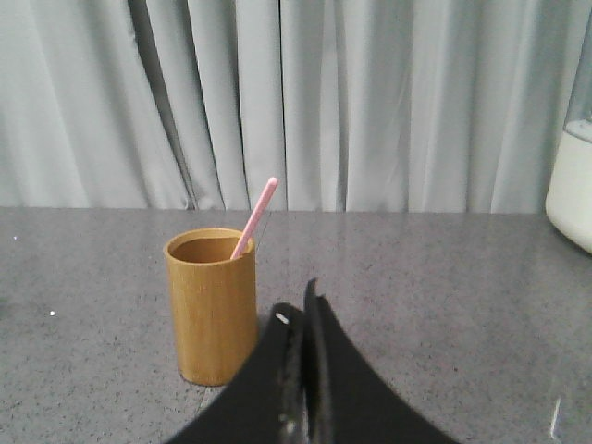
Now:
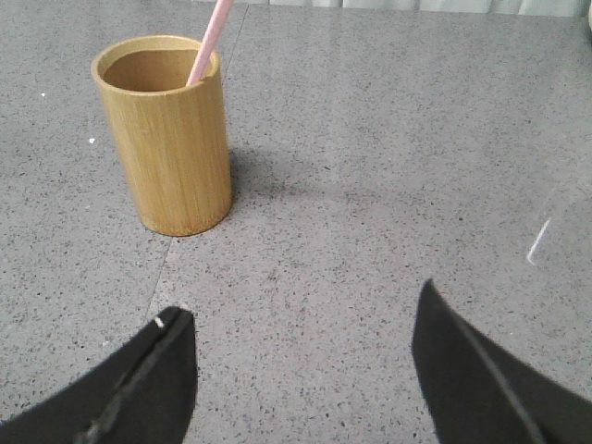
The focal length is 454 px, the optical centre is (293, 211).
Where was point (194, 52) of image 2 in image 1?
[236, 238]
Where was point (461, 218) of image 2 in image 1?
[456, 369]
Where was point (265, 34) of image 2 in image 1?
[284, 231]
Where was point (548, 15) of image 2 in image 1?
[515, 212]
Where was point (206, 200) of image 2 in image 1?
[238, 351]
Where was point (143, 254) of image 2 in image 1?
[182, 402]
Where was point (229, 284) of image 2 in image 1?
hidden
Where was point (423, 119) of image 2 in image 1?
[417, 291]
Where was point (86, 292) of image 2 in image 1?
[132, 433]
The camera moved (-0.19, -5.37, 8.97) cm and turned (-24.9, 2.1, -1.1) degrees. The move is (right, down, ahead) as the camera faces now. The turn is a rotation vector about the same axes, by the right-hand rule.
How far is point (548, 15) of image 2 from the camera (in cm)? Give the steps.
Match in image 1: (515, 212)
Lens distortion: small
Corrected for the turn = (515, 212) rotated by (24.9, -2.1, 1.1) degrees = (517, 8)
Shift in x = 517 - 548 = -31 px
Pixels from centre = 517 - 293 = 224 px
Depth = (focal length × move right - pixels from centre × move ahead) / shift = (454 × (-0.19) - 224 × 8.97) / (-31) = (-86.26 - 2009.28) / (-31) = -2095.54 / (-31) = 67.6 cm
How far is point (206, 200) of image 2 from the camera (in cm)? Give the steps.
Match in image 1: (238, 351)
Lens distortion: small
Corrected for the turn = (238, 351) rotated by (24.9, -2.1, 1.1) degrees = (222, 148)
Shift in y = 148 - 200 = -52 px
Pixels from centre = 148 - 211 = -63 px
Depth = (focal length × move down - pixels from centre × move ahead) / shift = (454 × (-5.37) - (-63) × 8.97) / (-52) = (-2437.98 - (-565.11)) / (-52) = -1872.87 / (-52) = 36.0 cm
